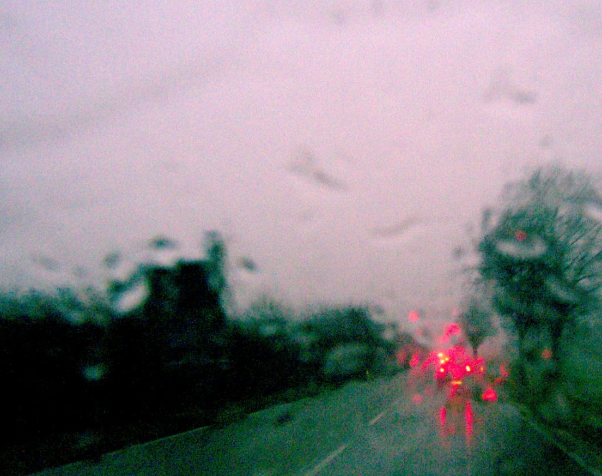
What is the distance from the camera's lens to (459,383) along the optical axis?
820 inches

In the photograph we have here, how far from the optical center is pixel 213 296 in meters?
19.4

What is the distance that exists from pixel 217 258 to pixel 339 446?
11493 millimetres

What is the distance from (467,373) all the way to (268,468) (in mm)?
15516

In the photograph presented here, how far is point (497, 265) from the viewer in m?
24.8

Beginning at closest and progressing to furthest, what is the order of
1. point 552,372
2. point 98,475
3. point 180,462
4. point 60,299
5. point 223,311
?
point 98,475 → point 180,462 → point 223,311 → point 552,372 → point 60,299

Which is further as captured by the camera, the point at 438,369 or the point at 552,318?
the point at 552,318

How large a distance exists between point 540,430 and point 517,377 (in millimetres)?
28079

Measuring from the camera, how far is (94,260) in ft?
113

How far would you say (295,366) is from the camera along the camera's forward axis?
37672 mm

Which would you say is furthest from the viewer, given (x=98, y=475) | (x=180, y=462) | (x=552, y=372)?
(x=552, y=372)

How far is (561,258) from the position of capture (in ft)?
84.8

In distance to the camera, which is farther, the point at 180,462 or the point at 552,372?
the point at 552,372

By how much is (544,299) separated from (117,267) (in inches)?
962

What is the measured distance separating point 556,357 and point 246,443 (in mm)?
20329

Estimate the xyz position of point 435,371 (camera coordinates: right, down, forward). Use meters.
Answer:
(5.58, 5.39, 21.26)

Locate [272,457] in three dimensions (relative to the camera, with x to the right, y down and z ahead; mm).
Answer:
(-462, 3407, 8323)

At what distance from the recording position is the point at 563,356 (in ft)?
78.8

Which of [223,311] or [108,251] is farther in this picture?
[108,251]

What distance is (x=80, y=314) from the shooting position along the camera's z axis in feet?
112

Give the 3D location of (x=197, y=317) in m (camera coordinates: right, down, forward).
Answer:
(-3.35, 2.75, 19.50)

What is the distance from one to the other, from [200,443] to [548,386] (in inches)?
796

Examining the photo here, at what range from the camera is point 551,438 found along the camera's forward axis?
8.59 meters
